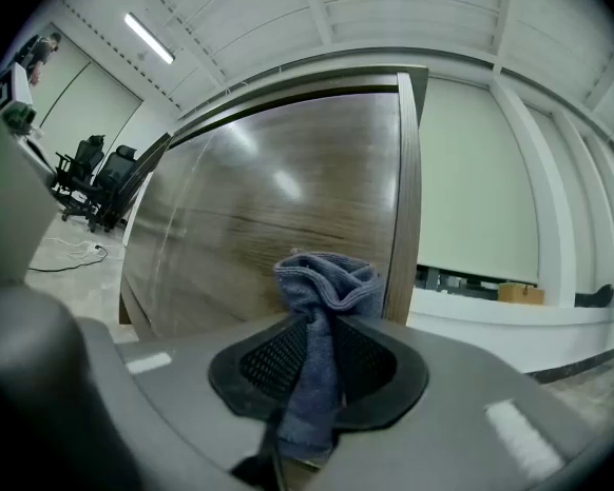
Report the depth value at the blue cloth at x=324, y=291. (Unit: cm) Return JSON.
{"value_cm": 10}
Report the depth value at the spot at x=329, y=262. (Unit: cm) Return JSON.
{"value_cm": 11}
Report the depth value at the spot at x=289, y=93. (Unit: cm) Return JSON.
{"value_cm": 21}
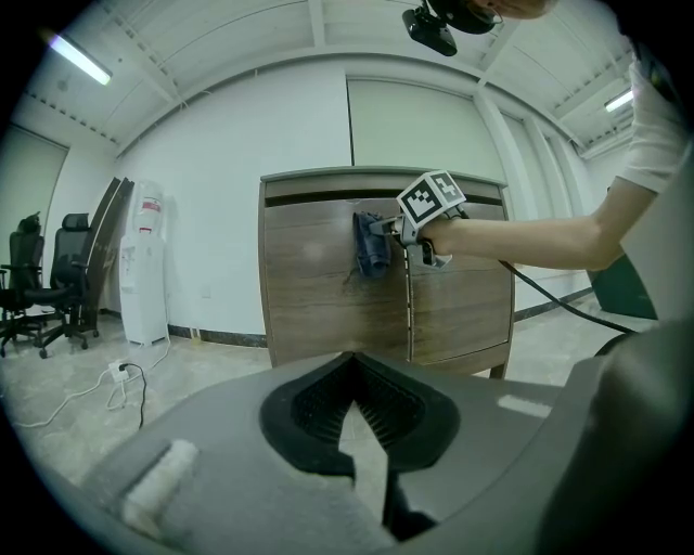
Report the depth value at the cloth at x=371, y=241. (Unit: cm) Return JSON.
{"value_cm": 37}
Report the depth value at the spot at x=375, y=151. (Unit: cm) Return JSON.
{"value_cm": 103}
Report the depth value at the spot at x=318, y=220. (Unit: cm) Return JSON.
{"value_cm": 39}
